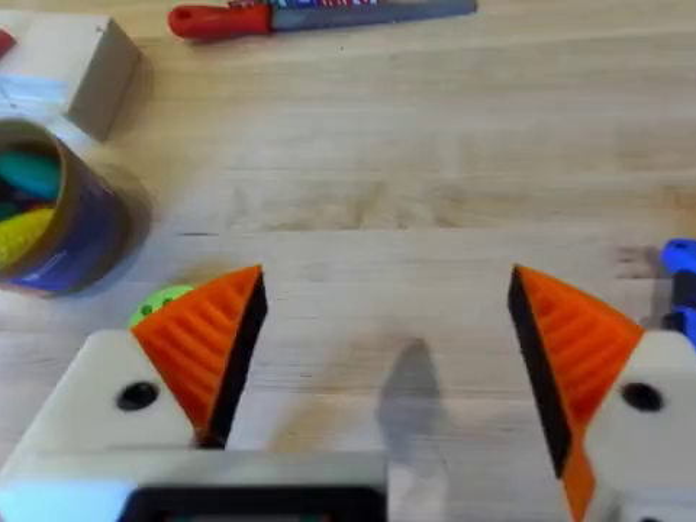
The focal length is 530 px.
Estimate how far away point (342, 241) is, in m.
0.45
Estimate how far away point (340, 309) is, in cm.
43.4
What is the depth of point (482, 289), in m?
0.42
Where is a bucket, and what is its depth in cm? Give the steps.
Pixel: (74, 253)
Edge pixels: (5, 288), (33, 123)
Size in the image = √((33 − 5)² + (288 − 123)²) = 167 px
True size ≈ 13.7 cm
Distance = focal length × true size ÷ size in the image = 530 × 13.7 ÷ 167 = 43.5 cm
